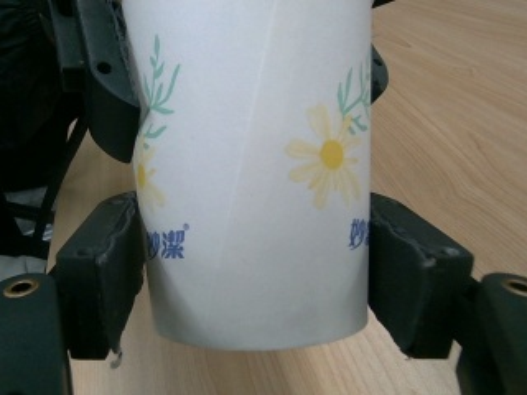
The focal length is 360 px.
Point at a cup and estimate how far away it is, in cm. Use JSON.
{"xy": [256, 165], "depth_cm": 7.0}
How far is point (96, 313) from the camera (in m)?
0.068
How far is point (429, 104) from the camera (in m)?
0.310
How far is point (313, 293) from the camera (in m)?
0.074
